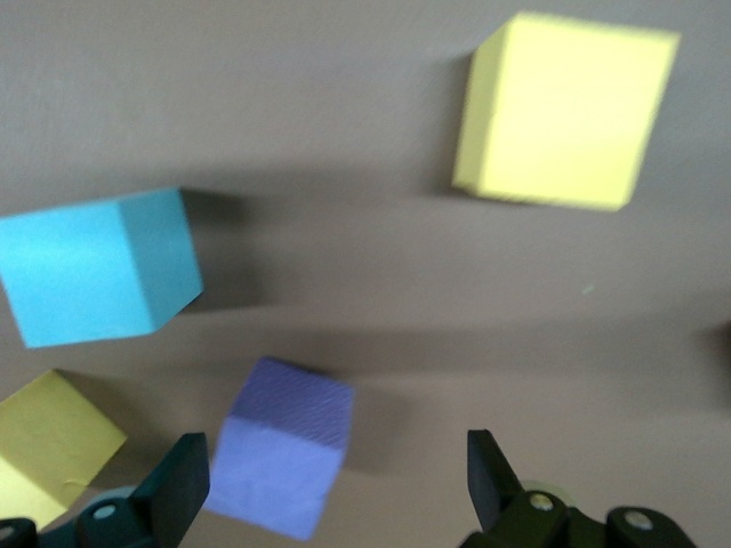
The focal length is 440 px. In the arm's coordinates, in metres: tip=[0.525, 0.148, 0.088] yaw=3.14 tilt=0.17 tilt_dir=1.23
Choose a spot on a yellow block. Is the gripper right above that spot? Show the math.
Yellow block: pixel (57, 436)
Spot straight below the gripper: (356, 335)
Error right in the picture ≈ -0.168 m
Error up in the picture ≈ -0.050 m
Picture right, in the arm's axes = (cos(yaw), sin(yaw)) = (cos(3.14), sin(3.14)) = (-1.000, 0.002)
Picture up, in the arm's axes = (-sin(yaw), cos(yaw)) = (-0.002, -1.000)
Move = error right × picture right + error up × picture up = -0.168 × (-1.000, 0.002) + (-0.050) × (-0.002, -1.000) = (0.168, 0.050) m
New position = tip + move = (0.525, 0.148) + (0.168, 0.050) = (0.693, 0.198) m
Distance to move = √(0.168² + 0.050²) = 0.175 m
Lined up (within 0.02 m)? 0.175 ≥ 0.02, so no
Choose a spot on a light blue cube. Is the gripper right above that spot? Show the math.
Light blue cube: pixel (105, 268)
Spot straight below the gripper: (356, 335)
Error right in the picture ≈ -0.102 m
Error up in the picture ≈ 0.056 m
Picture right, in the arm's axes = (cos(yaw), sin(yaw)) = (cos(3.14), sin(3.14)) = (-1.000, 0.002)
Picture up, in the arm's axes = (-sin(yaw), cos(yaw)) = (-0.002, -1.000)
Move = error right × picture right + error up × picture up = -0.102 × (-1.000, 0.002) + 0.056 × (-0.002, -1.000) = (0.102, -0.056) m
New position = tip + move = (0.525, 0.148) + (0.102, -0.056) = (0.627, 0.092) m
Distance to move = √(0.102² + (-0.056)²) = 0.116 m
Lined up (within 0.02 m)? 0.116 ≥ 0.02, so no
